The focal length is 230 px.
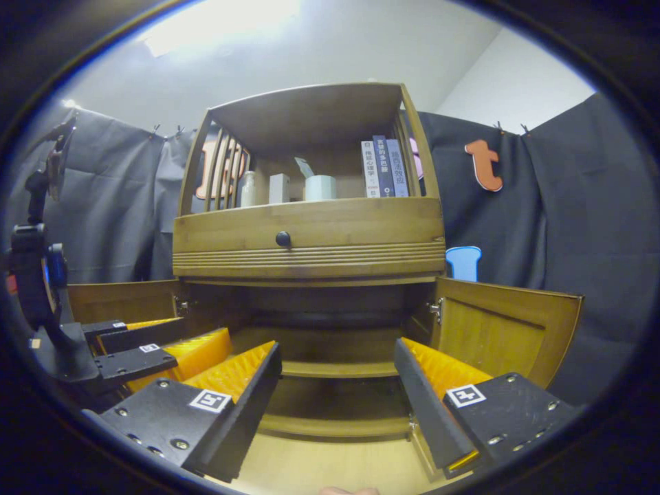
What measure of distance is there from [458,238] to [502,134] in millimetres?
740

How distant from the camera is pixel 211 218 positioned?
12.01 inches

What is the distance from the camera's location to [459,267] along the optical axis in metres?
0.828

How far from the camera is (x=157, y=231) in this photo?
31.20 inches

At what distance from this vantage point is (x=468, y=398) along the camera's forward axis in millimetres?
59

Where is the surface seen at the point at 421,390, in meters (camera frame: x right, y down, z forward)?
(0.048, 0.086, 0.086)

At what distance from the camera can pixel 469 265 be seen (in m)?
0.812

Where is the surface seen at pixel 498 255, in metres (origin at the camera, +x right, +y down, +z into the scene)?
(0.759, 0.035, 0.789)

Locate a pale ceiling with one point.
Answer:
(333,48)

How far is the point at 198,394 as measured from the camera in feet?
0.212

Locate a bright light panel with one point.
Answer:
[216,20]

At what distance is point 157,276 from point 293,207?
91.9 cm

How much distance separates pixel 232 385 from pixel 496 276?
3.465ft

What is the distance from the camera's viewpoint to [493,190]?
2.688 ft

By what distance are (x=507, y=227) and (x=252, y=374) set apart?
1119 millimetres

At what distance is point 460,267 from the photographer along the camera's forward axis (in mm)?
827
